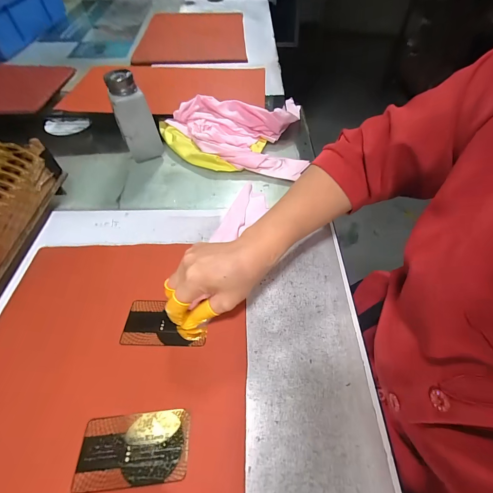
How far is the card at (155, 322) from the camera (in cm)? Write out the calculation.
Edge pixels: (122, 331), (206, 333)
Actual size ~ 8.9 cm
Apparent size = sqrt((206 - 122)**2 + (333 - 331)**2) = 84 px
Focal length ~ 270 px
Depth = focal length * actual size / apparent size = 270 * 8.9 / 84 = 28.6 cm
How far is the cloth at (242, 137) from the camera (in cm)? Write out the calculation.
Edge pixels: (173, 114), (300, 119)
Actual size ~ 23.2 cm
Apparent size = sqrt((300 - 173)**2 + (119 - 114)**2) = 127 px
Depth = focal length * actual size / apparent size = 270 * 23.2 / 127 = 49.3 cm
